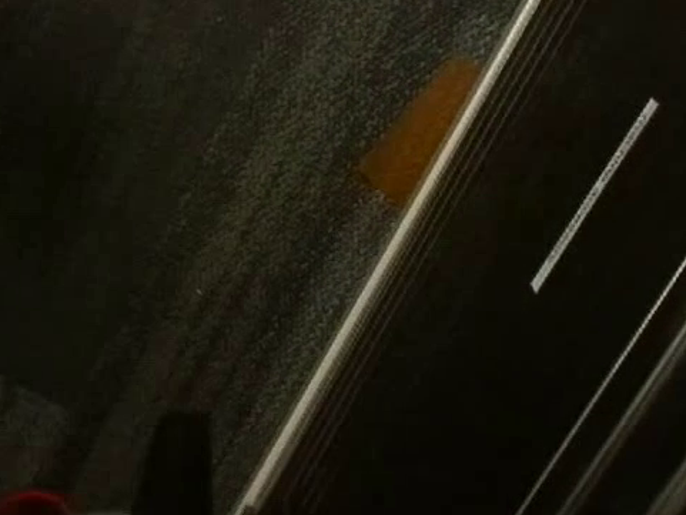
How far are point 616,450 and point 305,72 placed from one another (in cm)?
65.3

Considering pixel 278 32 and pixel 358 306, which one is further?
pixel 278 32

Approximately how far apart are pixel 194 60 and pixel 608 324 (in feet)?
2.023

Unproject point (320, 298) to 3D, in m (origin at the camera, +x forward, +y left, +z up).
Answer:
(0.995, 0.022, -0.040)

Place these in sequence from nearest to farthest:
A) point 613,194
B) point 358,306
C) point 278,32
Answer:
point 613,194
point 358,306
point 278,32

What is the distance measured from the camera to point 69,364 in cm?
99.7

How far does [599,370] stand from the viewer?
382mm

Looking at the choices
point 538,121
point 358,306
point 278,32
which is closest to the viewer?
point 538,121

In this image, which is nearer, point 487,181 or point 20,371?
point 487,181

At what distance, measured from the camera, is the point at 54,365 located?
0.996m

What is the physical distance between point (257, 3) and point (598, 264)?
56.8 centimetres

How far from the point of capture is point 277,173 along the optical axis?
96.1 centimetres

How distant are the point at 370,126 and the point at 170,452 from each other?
0.830 meters

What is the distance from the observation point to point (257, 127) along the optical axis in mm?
948

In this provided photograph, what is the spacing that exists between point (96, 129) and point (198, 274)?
0.163 meters

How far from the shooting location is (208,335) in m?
0.998

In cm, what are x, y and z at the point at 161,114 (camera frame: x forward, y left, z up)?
(94.0, 16.3, 12.8)

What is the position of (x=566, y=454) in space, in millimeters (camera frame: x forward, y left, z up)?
(373, -79, -70)

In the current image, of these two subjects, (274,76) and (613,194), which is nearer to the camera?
(613,194)

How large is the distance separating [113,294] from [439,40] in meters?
0.380

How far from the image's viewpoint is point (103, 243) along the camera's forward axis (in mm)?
969

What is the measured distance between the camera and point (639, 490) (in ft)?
1.012

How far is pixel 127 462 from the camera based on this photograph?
1.026 metres
